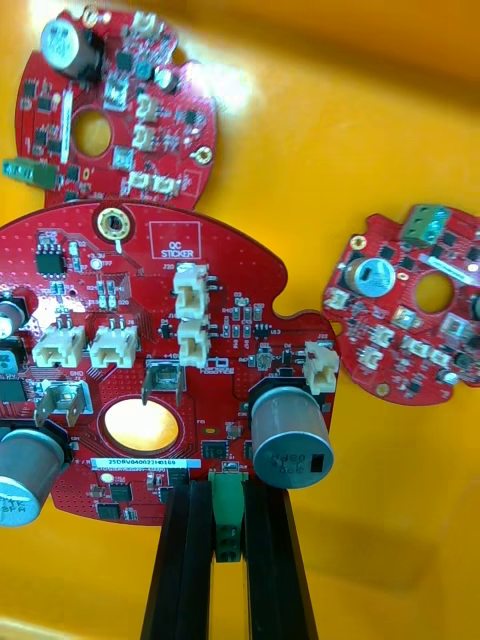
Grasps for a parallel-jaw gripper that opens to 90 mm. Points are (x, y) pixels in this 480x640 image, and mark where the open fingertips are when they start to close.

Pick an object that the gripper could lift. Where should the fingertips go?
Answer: [[61, 104], [101, 2]]

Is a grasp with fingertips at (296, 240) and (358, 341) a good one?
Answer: No

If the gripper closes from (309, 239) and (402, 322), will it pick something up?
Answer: Yes

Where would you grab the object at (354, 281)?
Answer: [[329, 259], [389, 300]]

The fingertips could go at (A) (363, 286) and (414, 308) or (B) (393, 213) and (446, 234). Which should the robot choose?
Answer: B

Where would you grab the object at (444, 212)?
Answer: [[388, 207], [451, 244]]

